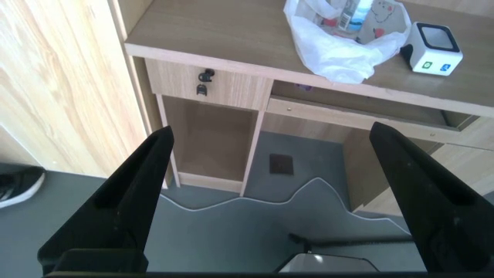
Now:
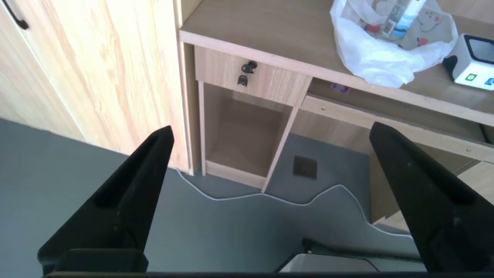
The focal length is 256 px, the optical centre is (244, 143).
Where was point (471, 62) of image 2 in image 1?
[425, 50]
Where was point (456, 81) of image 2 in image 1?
[414, 70]
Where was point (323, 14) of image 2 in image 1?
[277, 11]
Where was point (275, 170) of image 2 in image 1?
[251, 172]
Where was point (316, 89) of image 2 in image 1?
[279, 90]
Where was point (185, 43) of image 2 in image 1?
[134, 56]
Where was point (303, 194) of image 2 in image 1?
[282, 193]
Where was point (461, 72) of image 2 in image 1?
[418, 60]
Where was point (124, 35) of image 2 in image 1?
[63, 53]
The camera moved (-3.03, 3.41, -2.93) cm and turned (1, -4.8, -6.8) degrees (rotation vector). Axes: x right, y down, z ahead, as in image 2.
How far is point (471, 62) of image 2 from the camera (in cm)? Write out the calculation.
Same point in image 1: (425, 50)
Lens distortion: small
With the camera's turn undone = (425, 50) rotated by (-1, 4.8, 6.8) degrees = (468, 74)
Parallax in y = 74 - 62 = 12 px
Pixels from centre = 74 - 143 = -69 px
Depth = (focal length · move down - pixels from centre · move ahead) / parallax = (256 · 3.41 - (-69) · (-2.93)) / 12 = (872.96 - 202.17) / 12 = 670.79 / 12 = 55.9 cm
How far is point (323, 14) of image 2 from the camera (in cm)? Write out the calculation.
Same point in image 1: (277, 11)
Lens distortion: small
With the camera's turn undone = (277, 11) rotated by (-1, 4.8, 6.8) degrees = (314, 21)
Parallax in x = 314 - 323 = -9 px, too small to triangulate
Estimated depth ≈ 70.5 cm
